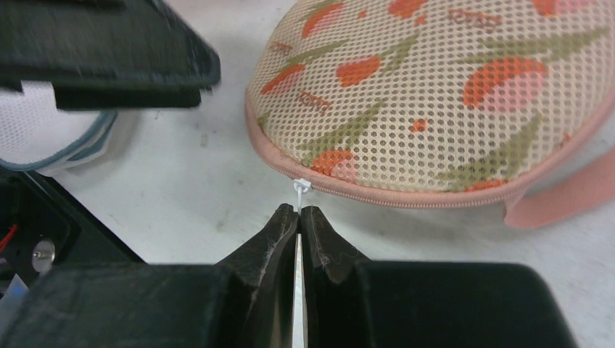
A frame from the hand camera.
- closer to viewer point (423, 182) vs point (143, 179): Point (423, 182)
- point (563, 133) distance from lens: 0.11 meters
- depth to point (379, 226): 0.19 meters
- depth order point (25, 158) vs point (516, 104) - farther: Point (25, 158)
